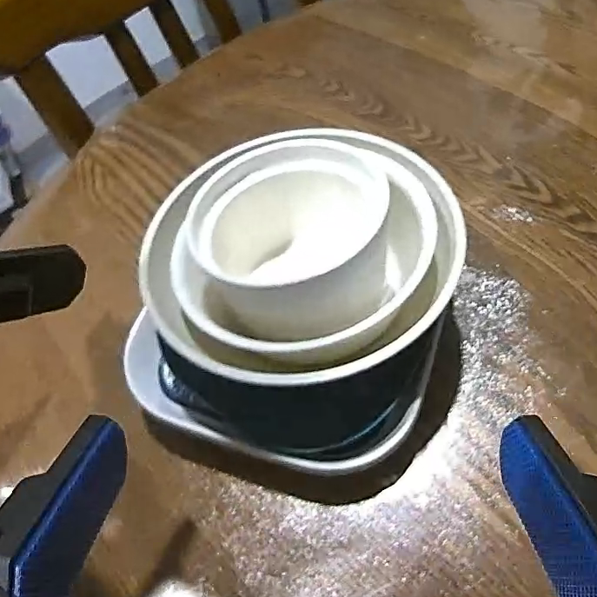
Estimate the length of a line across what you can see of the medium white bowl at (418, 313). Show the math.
Physical span ~ 13.8 cm
Edges: (139, 284), (465, 230)
Apparent span = sqrt((465 - 139)**2 + (284 - 230)**2) = 330 px
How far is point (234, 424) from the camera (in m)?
0.218
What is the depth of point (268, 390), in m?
0.191
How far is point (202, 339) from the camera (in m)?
0.204
